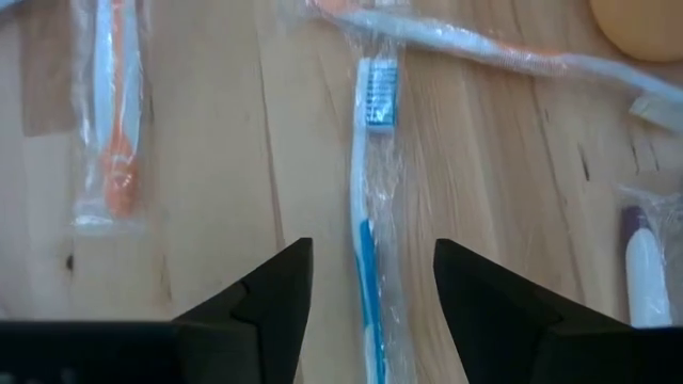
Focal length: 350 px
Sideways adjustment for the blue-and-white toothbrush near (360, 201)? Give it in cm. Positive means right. -0.3
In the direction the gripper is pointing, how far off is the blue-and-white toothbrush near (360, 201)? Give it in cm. 3.3
